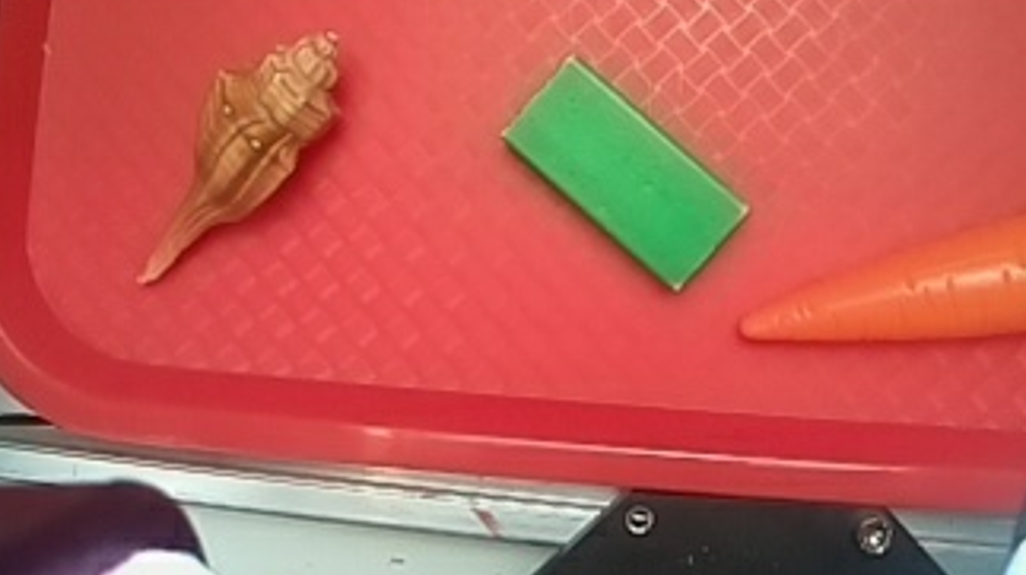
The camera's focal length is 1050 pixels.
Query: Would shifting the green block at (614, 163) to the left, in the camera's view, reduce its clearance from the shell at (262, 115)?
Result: yes
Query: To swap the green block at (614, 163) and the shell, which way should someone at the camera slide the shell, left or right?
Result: right
